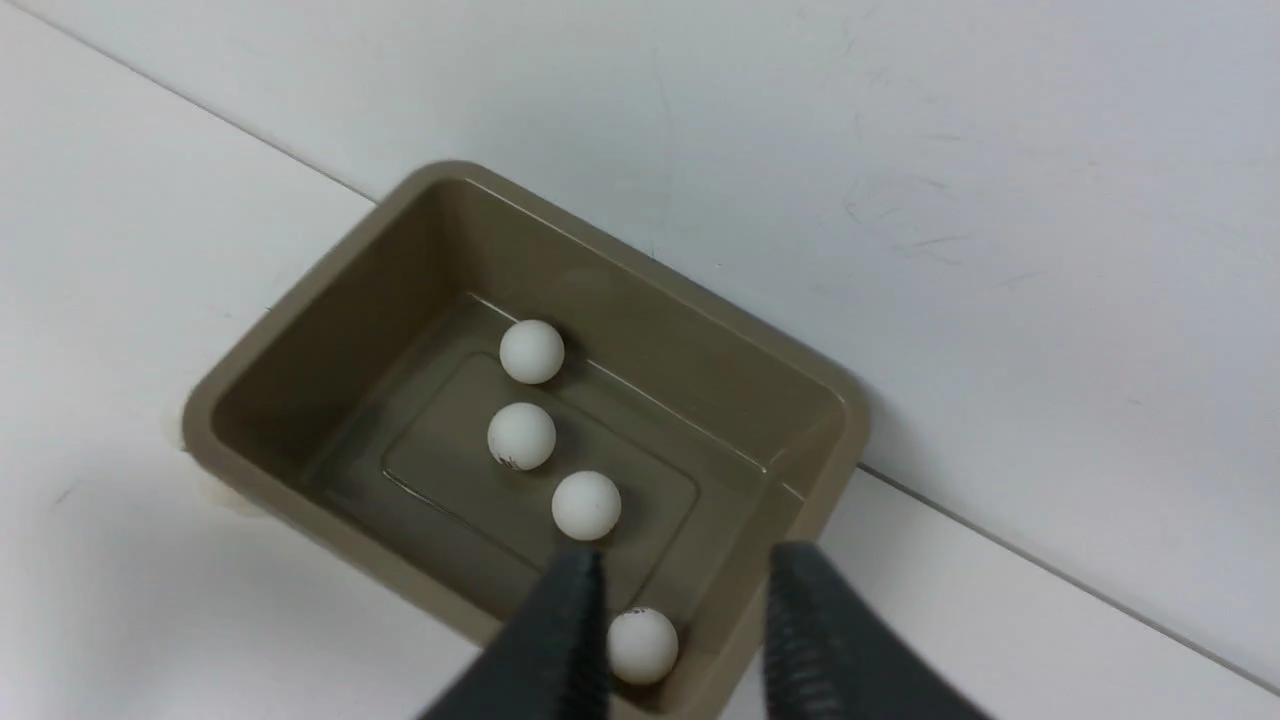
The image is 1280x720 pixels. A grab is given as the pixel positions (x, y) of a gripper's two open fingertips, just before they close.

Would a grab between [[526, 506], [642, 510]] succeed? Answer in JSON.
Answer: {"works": true}

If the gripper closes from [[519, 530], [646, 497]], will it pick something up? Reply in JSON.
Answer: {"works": true}

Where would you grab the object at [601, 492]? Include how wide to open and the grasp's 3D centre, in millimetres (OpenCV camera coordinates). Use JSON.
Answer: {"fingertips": [[535, 506], [634, 522]], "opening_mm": 60, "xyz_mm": [-44, 82, 539]}

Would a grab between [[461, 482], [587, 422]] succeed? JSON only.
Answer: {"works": true}

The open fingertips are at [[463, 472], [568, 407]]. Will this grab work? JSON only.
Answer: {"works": true}

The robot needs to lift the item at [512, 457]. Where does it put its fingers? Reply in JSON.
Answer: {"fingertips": [[489, 479], [551, 413]]}

